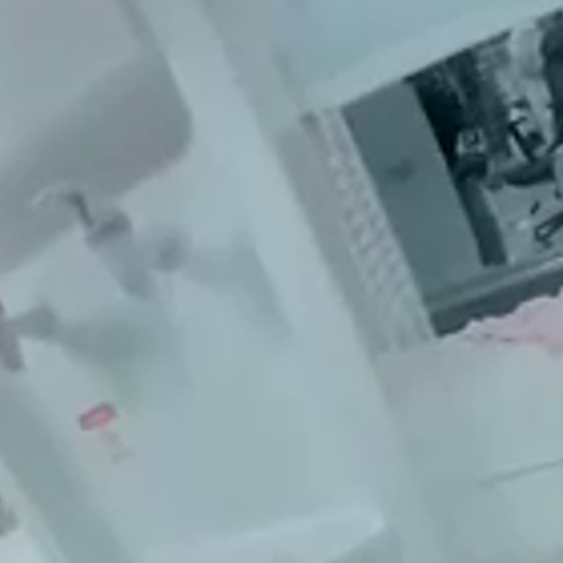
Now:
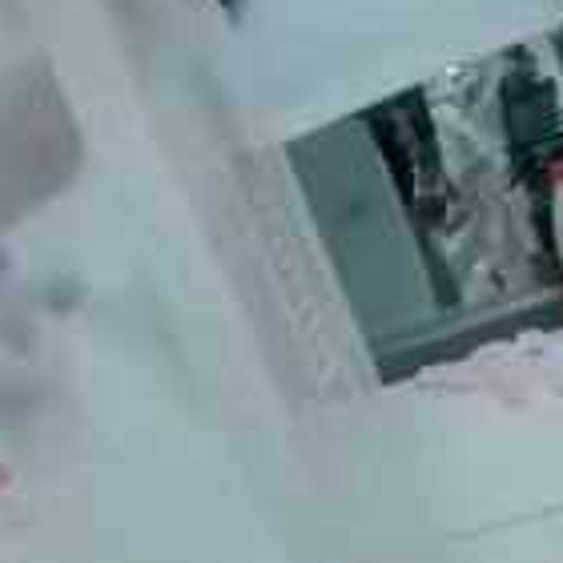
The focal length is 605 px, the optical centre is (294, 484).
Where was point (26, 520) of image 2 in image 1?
[128, 451]
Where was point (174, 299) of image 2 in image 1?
[274, 253]
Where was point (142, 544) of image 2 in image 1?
[235, 467]
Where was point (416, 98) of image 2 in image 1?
[461, 62]
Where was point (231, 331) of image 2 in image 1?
[321, 279]
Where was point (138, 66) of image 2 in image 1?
[239, 58]
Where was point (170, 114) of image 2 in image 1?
[265, 98]
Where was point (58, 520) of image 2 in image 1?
[159, 449]
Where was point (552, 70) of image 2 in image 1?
out of view
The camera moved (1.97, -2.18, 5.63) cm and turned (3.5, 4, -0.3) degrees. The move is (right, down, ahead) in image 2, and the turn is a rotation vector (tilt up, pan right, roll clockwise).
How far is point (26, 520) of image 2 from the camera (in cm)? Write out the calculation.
Match in image 1: (128, 451)
Lens distortion: too large to triangulate
Depth by eye ≈ 35.6 cm
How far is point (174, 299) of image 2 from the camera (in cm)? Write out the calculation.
Match in image 1: (274, 253)
Lens distortion: too large to triangulate
Depth by eye ≈ 24.8 cm
